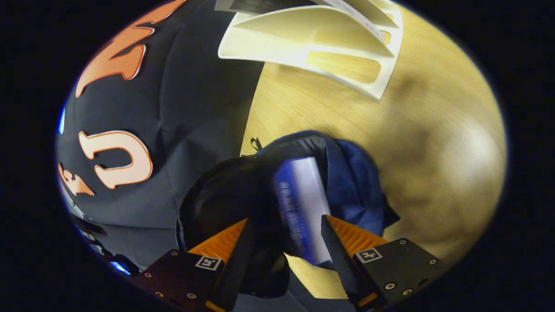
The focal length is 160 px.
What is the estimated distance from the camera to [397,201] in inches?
5.51

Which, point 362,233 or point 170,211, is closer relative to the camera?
point 362,233

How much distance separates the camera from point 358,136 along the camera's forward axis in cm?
19.0

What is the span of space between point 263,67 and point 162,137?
0.419 metres

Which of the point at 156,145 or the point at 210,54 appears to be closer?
the point at 210,54

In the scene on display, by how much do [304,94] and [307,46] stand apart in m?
0.134

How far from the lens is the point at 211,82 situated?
0.360 m

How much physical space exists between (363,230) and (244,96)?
20.39 inches

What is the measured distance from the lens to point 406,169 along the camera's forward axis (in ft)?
0.429

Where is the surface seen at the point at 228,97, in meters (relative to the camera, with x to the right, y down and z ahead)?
(-0.159, -0.215, 0.436)

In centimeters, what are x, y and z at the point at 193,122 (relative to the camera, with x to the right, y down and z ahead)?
(-26.6, -12.0, 41.7)

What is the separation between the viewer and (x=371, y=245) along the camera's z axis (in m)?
0.073

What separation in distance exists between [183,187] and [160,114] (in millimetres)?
375

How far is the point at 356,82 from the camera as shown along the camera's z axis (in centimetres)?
17.6

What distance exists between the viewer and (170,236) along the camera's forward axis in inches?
20.05

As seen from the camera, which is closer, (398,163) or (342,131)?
(398,163)

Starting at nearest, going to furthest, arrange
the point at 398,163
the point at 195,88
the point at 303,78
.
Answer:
1. the point at 398,163
2. the point at 303,78
3. the point at 195,88

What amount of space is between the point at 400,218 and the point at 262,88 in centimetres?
50.1

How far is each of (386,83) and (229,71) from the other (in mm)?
409

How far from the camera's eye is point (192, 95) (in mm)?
350

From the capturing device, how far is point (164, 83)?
0.869ft

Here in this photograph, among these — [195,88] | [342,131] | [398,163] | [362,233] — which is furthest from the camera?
[195,88]

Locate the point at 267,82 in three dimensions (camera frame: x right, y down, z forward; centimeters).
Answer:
(-3.1, -25.5, 41.0)
